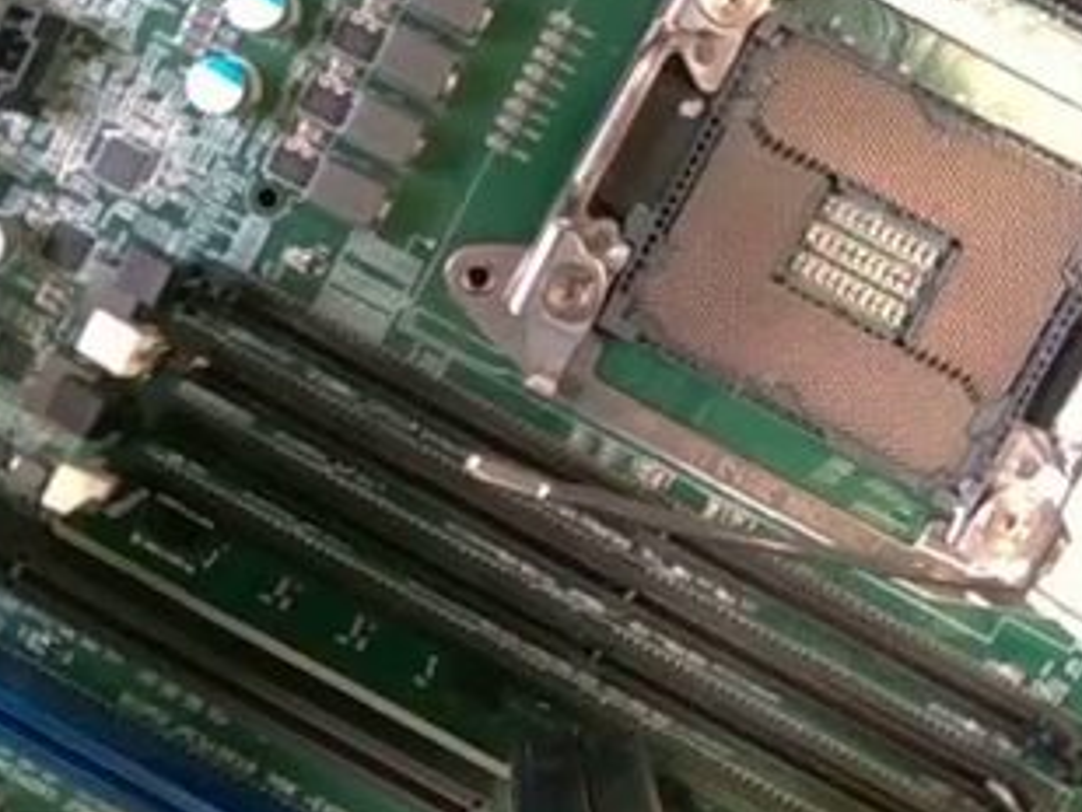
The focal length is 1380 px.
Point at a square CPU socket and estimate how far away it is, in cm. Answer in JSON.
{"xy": [873, 264], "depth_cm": 19.7}
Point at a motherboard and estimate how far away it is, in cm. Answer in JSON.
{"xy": [936, 337], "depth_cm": 19.6}
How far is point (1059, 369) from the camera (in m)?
0.194
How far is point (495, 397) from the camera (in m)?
0.202
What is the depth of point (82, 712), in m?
0.203
